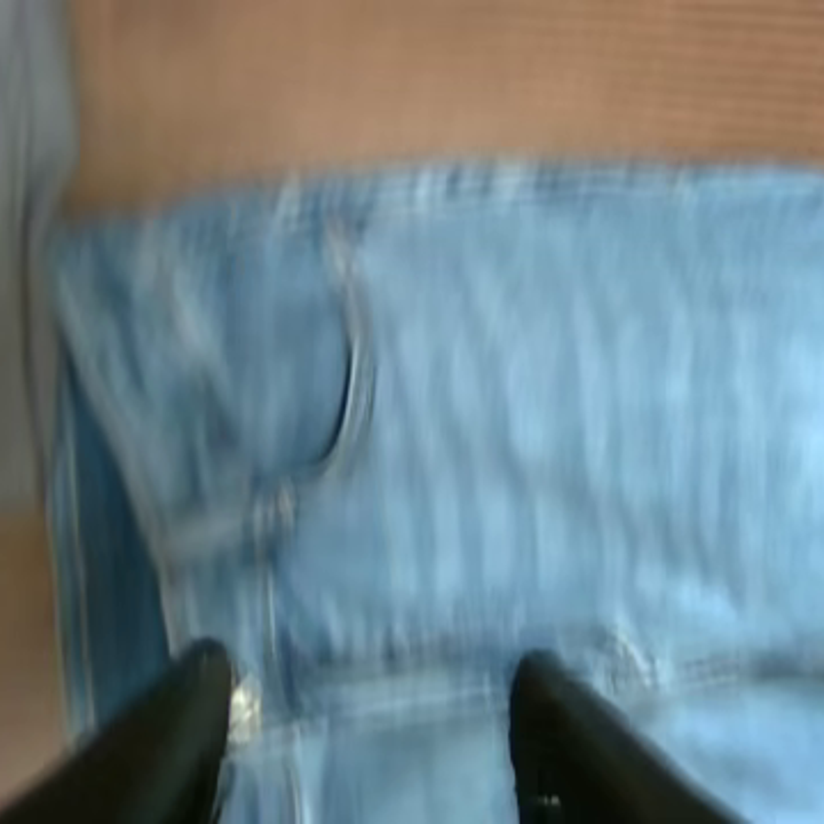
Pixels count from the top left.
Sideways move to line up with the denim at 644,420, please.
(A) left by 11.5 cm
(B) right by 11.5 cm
(B) right by 11.5 cm
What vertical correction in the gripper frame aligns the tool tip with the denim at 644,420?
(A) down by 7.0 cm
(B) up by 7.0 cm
(A) down by 7.0 cm
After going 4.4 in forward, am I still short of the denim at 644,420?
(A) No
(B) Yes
(B) Yes
